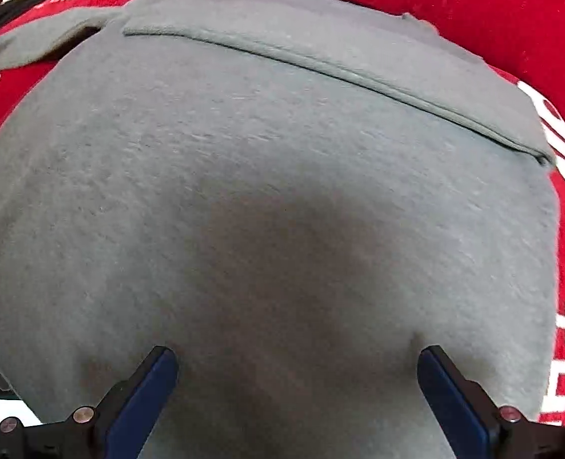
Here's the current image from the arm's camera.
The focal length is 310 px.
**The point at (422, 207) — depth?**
The point at (422, 207) sits about 14.3 cm away.

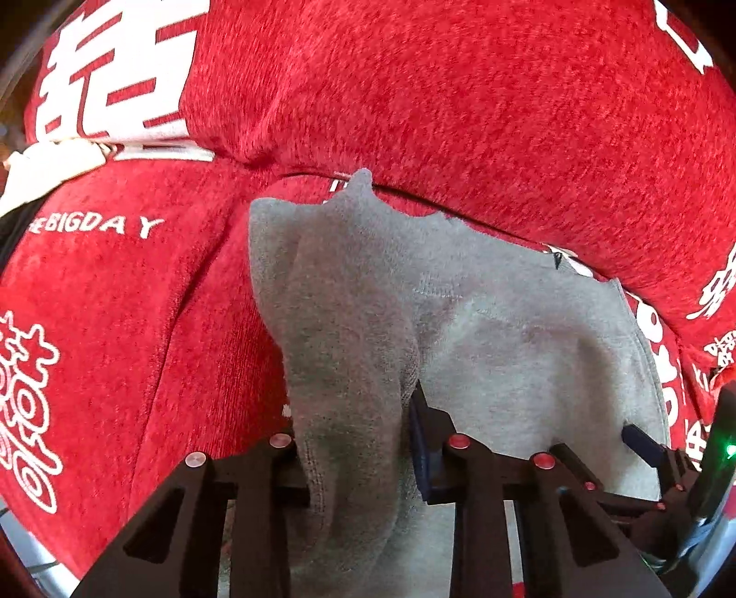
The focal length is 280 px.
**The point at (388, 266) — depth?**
The point at (388, 266) sits about 18.3 cm away.

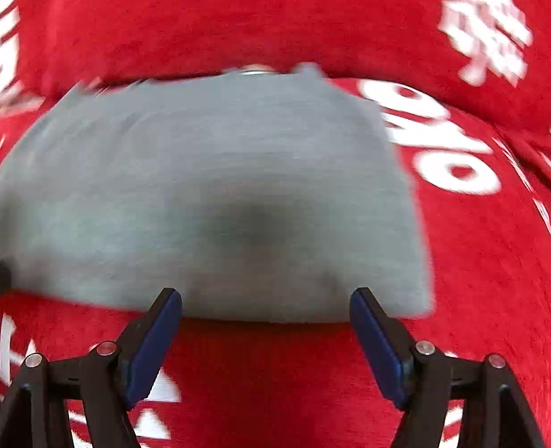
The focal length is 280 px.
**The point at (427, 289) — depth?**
The point at (427, 289) sits about 15.8 cm away.

